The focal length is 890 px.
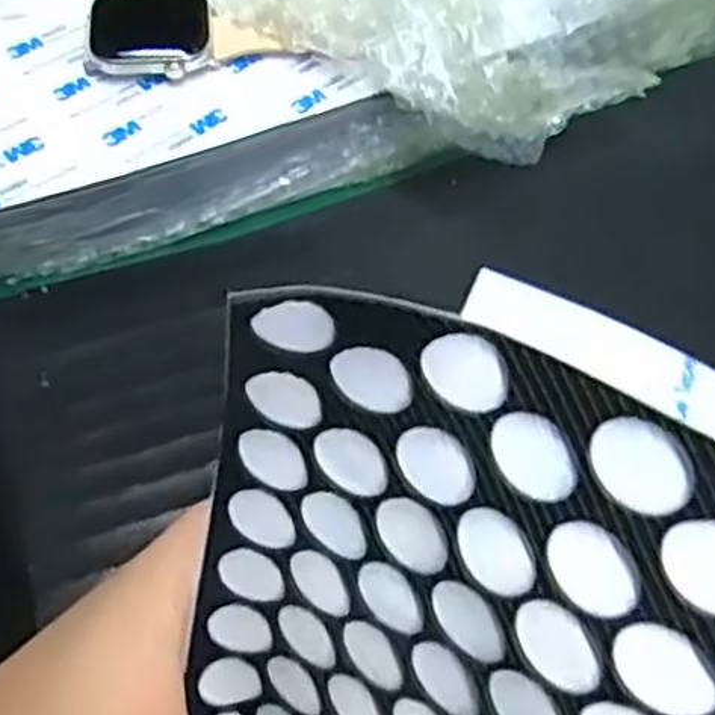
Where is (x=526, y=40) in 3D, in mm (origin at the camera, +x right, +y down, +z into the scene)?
(60, -112, 302)

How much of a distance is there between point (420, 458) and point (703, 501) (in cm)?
3.0

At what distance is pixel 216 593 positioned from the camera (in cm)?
13.1

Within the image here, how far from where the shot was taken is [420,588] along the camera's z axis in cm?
11.3

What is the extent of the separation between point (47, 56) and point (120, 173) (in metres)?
0.061

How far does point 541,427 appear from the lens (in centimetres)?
9.5

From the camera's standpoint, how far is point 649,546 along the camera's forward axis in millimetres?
93

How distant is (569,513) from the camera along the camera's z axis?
0.097m

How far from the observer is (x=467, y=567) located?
0.107 m

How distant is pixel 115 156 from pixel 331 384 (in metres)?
0.190

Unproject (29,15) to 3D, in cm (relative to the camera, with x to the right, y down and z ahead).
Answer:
(-11.7, -12.1, 29.4)

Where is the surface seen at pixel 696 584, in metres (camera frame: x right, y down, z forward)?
(0.032, 0.021, 0.091)

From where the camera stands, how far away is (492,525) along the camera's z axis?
0.338ft

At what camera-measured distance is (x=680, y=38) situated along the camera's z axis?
0.328 m

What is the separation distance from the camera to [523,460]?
98 millimetres
